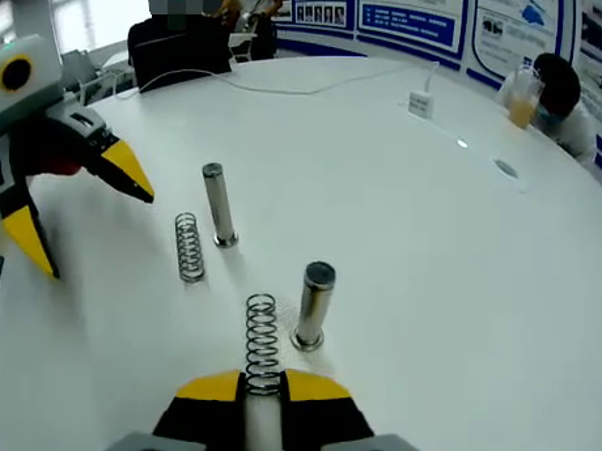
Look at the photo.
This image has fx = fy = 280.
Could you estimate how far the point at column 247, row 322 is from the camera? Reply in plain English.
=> About 0.139m from the camera.
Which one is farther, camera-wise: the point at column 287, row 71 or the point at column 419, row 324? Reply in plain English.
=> The point at column 287, row 71 lies farther out.
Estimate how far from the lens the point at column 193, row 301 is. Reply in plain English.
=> The depth is 0.146m.
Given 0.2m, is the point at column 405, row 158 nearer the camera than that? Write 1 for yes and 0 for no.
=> 0
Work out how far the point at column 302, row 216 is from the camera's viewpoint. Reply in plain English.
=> That's 0.204m.
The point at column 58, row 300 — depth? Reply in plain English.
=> The point at column 58, row 300 sits about 0.130m away.
